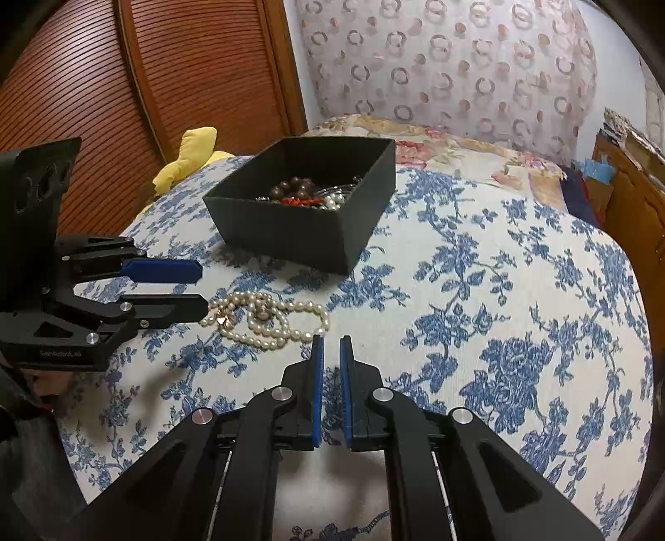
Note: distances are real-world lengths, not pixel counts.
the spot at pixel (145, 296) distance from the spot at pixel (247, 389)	80 millimeters
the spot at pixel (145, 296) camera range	113 millimeters
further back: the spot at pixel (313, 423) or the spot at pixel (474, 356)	the spot at pixel (474, 356)
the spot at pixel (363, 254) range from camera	194 millimeters
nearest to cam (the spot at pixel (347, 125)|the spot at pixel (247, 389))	the spot at pixel (247, 389)
